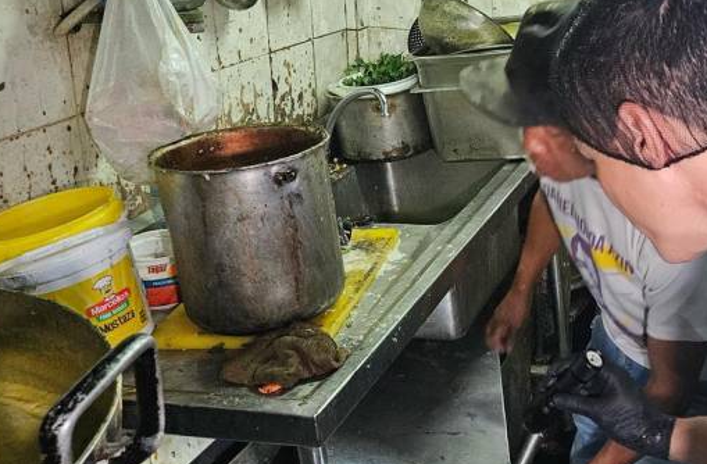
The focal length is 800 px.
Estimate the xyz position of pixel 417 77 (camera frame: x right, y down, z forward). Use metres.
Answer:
(0.24, -0.58, 2.93)

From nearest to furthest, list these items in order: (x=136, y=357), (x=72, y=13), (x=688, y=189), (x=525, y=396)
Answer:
(x=136, y=357)
(x=688, y=189)
(x=72, y=13)
(x=525, y=396)

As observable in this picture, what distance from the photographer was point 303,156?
1515 millimetres

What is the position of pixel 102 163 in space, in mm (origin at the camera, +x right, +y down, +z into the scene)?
(-652, -181, 2130)

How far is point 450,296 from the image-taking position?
7.36ft

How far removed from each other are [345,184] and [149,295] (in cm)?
109

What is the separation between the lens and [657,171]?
1015 millimetres

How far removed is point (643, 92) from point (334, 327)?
881 mm

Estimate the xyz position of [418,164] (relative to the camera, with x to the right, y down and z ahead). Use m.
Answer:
(0.25, -0.26, 3.00)

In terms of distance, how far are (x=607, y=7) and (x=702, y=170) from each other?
246 millimetres

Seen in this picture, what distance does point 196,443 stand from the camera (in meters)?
2.41

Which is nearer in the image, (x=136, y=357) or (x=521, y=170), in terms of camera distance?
(x=136, y=357)

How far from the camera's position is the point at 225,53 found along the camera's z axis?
2.51 m

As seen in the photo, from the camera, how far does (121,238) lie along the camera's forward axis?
160 centimetres

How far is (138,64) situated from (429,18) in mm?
1292

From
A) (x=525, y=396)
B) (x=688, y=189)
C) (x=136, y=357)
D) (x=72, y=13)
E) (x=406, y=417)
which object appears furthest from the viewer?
(x=525, y=396)

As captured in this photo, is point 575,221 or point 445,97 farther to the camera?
point 445,97

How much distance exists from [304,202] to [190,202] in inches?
8.3

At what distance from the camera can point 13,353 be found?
1.15 meters

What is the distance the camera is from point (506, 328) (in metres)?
2.49

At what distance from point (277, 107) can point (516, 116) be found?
66.0 inches

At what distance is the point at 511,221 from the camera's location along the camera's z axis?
2.93m

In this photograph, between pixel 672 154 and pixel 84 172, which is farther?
pixel 84 172
